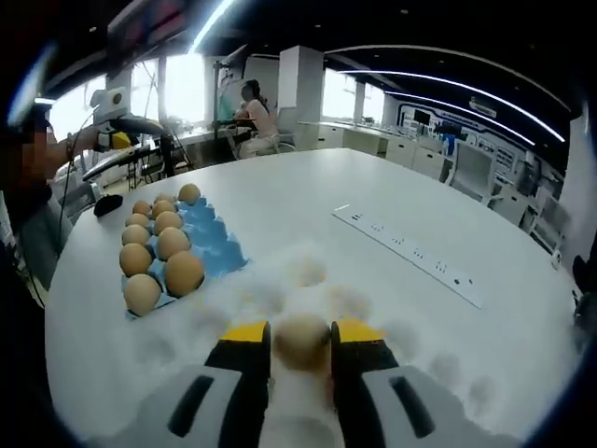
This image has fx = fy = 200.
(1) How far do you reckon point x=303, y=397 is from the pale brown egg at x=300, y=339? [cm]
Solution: approx. 4.2 cm
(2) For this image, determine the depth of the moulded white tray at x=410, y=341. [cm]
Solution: approx. 14.3 cm
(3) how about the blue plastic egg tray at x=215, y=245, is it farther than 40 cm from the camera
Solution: no
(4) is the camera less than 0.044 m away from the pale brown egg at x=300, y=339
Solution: no
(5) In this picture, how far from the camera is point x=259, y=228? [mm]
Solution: approx. 288 mm
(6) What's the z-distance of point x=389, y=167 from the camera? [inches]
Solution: approx. 26.6 in
